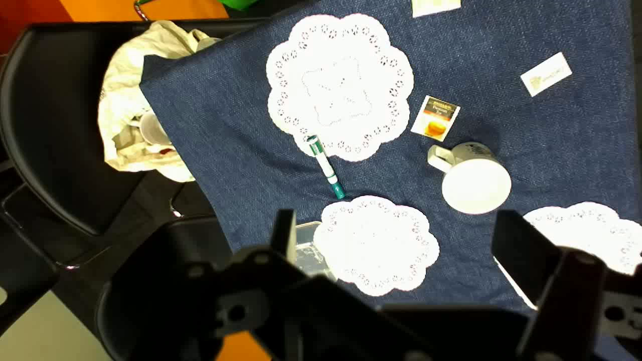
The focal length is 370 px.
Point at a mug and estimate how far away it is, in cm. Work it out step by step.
Location: (475, 184)
Opposite edges: (457, 145), (488, 211)
Size in the image = √((488 − 457)² + (211 − 145)²) = 73 px
Physical size ≈ 11.4 cm
Depth = focal length × physical size ÷ size in the image = 370 × 11.4 ÷ 73 = 57.8 cm
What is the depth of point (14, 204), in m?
1.53
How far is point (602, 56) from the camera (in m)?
0.52
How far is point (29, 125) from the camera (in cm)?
69.2
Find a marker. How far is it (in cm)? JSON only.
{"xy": [313, 142], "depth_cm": 65.9}
